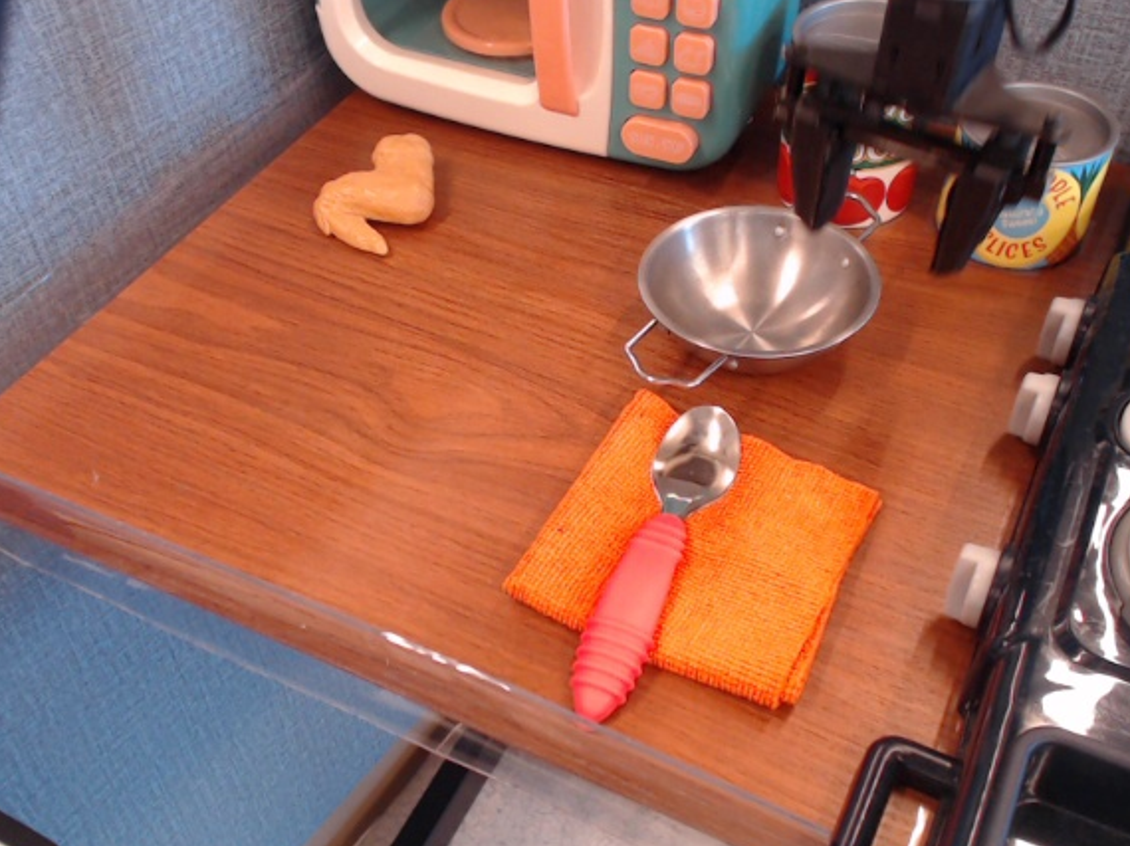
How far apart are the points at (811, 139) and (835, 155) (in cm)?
1.5
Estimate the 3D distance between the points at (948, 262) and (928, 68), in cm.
7.3
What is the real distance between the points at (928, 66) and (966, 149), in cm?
3.8
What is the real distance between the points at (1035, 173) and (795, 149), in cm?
8.6
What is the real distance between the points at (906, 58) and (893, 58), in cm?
0.5
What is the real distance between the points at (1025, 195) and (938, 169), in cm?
3.2
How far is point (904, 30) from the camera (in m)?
0.399
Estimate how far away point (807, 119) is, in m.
0.438
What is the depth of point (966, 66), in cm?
40.5
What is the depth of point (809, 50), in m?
0.438
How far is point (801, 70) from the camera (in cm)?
44.1
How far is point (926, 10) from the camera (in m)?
0.391
